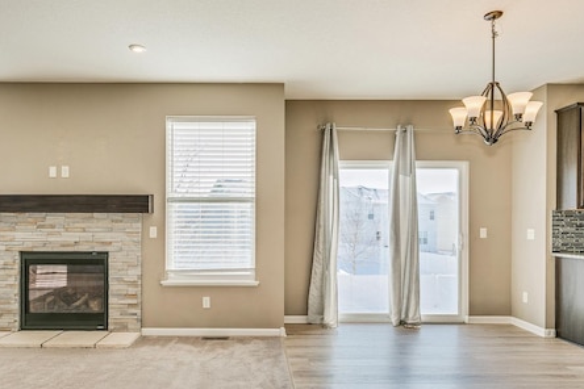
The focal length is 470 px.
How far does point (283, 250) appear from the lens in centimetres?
520

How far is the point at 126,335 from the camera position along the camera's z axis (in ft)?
15.7

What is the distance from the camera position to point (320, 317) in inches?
222

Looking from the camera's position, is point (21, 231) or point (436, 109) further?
point (436, 109)

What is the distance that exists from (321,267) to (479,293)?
6.73ft

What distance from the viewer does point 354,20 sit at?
3661 millimetres

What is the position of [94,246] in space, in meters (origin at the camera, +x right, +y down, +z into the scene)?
(-2.19, 0.58, 5.00)

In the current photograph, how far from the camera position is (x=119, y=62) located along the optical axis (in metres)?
4.51

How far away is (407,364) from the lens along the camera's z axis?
160 inches

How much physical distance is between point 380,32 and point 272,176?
192 centimetres

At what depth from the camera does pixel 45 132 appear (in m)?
5.08

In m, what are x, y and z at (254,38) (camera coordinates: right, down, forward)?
(-0.32, -1.30, 3.99)

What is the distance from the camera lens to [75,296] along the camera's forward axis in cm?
498

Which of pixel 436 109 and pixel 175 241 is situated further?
pixel 436 109

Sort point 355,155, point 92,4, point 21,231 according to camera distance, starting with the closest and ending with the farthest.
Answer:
point 92,4, point 21,231, point 355,155

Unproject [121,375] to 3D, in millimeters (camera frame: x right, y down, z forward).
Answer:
(-1394, 1480, 3637)

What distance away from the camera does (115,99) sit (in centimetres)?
516

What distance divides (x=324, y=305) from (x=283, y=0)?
357 cm

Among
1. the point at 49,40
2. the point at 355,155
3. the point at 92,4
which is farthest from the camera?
the point at 355,155

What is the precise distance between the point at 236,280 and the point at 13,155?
2.84m

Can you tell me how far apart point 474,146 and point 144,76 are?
4065mm

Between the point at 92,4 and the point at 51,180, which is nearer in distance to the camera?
the point at 92,4

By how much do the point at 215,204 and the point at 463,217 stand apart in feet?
10.3
